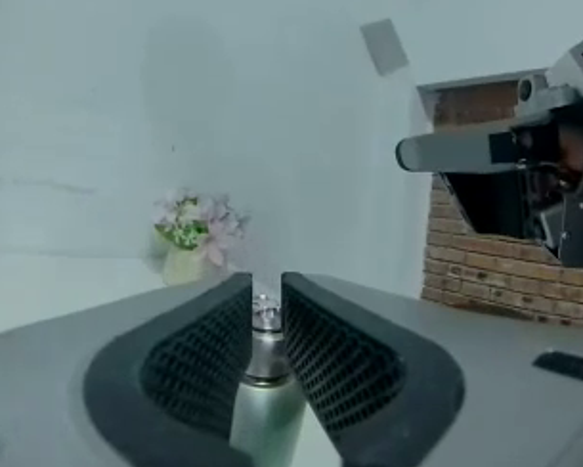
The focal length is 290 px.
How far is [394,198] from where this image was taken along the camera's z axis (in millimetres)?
1089

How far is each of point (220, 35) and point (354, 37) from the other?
0.627 m

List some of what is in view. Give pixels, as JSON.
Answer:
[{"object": "bottle", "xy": [266, 406]}]

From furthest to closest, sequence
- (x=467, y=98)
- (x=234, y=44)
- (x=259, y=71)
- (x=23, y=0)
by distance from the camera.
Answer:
(x=467, y=98) > (x=259, y=71) > (x=234, y=44) > (x=23, y=0)

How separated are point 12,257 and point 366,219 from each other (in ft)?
3.736

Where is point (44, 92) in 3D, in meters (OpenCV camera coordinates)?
(-0.483, -0.236, 0.399)

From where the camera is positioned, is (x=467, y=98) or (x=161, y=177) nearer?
(x=161, y=177)

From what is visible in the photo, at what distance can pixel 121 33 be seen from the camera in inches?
17.78

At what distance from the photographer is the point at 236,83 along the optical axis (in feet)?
2.202

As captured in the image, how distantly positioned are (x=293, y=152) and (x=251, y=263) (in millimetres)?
354

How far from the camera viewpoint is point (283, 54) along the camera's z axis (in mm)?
749

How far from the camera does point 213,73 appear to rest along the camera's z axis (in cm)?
62.2

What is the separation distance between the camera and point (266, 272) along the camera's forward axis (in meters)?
0.894

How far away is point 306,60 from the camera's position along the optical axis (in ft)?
2.666

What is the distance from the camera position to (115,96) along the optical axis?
493mm

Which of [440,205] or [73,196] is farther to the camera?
[440,205]

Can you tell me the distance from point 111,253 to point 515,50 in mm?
1390

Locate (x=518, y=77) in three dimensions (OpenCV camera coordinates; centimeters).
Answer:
(85.6, -49.8, 80.1)
